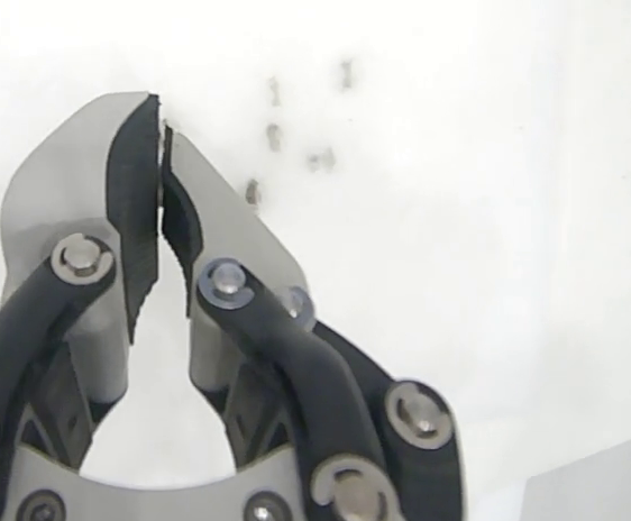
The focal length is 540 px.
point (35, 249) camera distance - 3.4 inches
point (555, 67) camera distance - 7.6 inches
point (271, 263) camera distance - 3.9 inches
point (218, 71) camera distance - 5.7 inches
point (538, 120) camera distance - 7.8 inches
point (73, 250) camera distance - 3.2 inches
